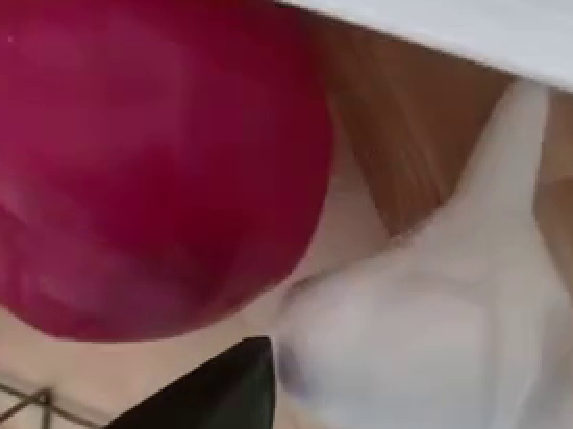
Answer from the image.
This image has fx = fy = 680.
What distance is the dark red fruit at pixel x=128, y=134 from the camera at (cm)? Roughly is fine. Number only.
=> 10
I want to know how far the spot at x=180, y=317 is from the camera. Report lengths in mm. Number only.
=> 107
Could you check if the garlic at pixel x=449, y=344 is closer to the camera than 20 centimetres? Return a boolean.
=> True
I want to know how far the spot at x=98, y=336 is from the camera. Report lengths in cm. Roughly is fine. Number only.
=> 11
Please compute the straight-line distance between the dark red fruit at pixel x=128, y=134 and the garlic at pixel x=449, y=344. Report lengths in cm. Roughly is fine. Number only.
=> 6
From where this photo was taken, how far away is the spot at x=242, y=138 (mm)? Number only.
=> 99
